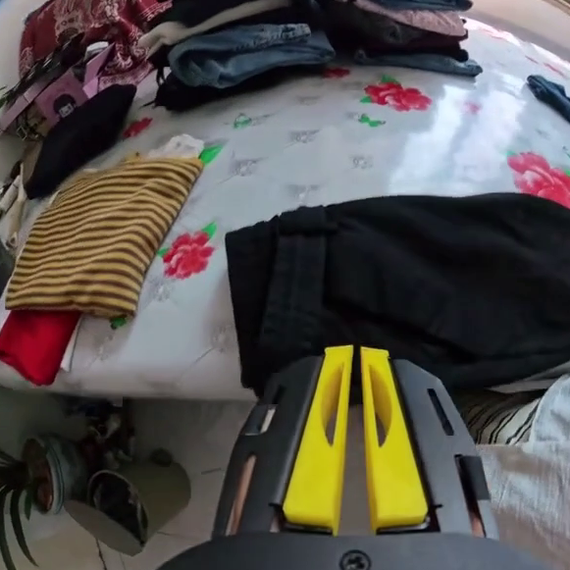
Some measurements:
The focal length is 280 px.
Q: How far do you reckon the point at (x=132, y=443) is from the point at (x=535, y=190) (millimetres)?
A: 1756 mm
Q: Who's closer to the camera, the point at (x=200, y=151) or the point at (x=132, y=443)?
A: the point at (x=200, y=151)
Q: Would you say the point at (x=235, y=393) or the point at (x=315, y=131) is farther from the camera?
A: the point at (x=315, y=131)
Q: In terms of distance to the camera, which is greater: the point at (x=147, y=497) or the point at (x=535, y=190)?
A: the point at (x=147, y=497)
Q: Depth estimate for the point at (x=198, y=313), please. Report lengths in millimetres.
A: 376 mm
